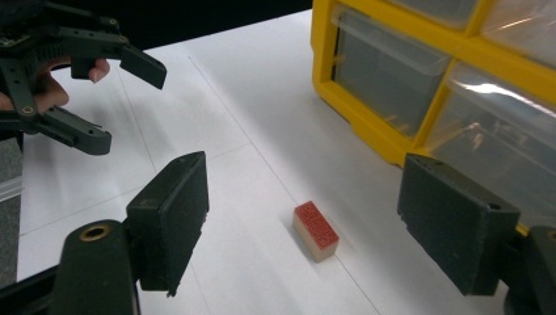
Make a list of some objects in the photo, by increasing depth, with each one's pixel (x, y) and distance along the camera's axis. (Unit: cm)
yellow drawer organizer: [470, 85]; 17.2 cm
red wooden block: [311, 225]; 19.6 cm

